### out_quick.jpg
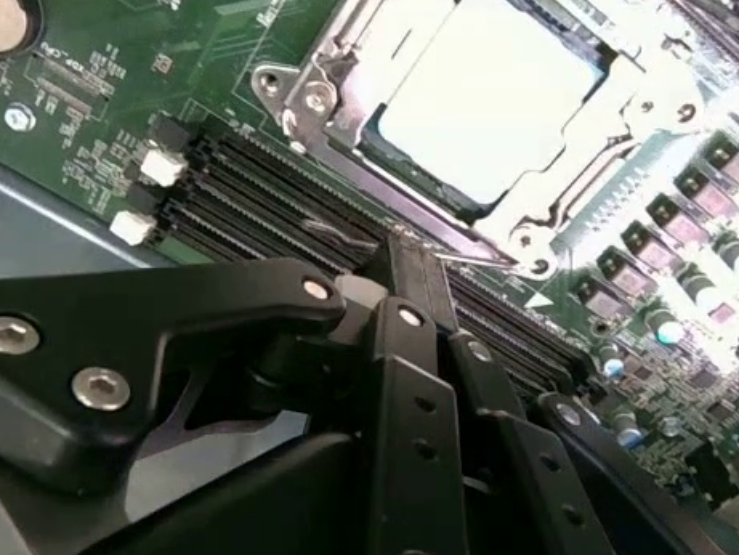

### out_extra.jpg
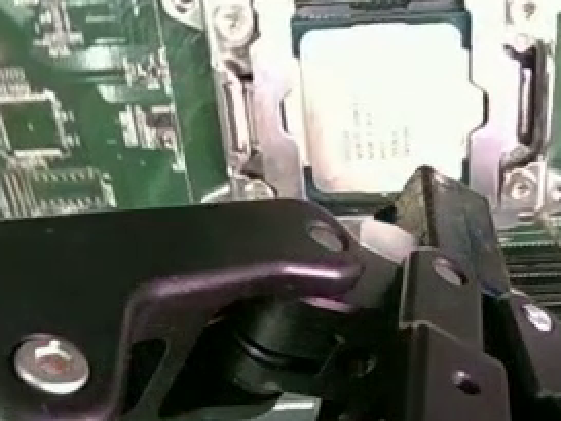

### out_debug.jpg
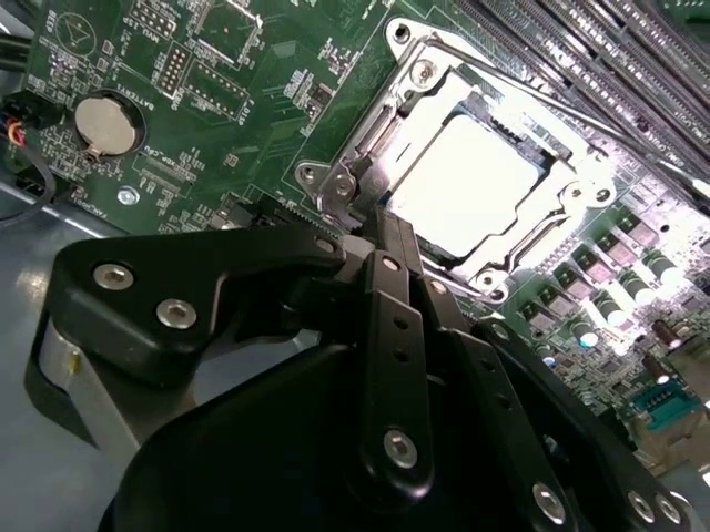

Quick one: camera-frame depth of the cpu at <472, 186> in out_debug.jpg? Around 0.156 meters.
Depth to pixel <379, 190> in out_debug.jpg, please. Around 0.158 meters.
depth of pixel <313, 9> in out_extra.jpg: Around 0.200 meters.
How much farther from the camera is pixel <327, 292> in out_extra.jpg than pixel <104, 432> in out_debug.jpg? 0.041 meters.
